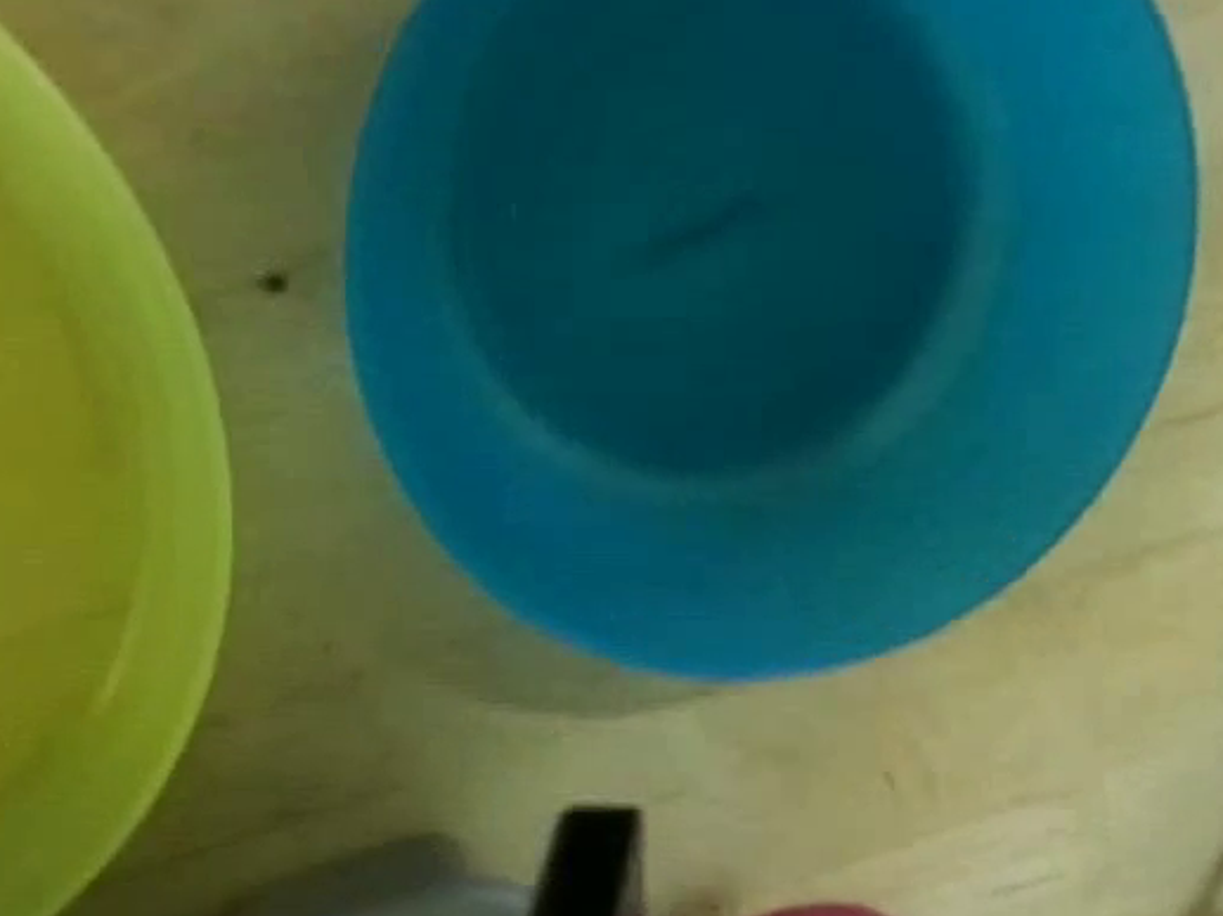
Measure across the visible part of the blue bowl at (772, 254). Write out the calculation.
Actual size ≈ 11.8 cm
Edges: (344, 267), (1195, 267)
Size in the image = 1195 − 344 = 851 px
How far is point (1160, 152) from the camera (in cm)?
24.3
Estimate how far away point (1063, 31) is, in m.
0.245
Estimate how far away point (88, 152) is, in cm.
22.5
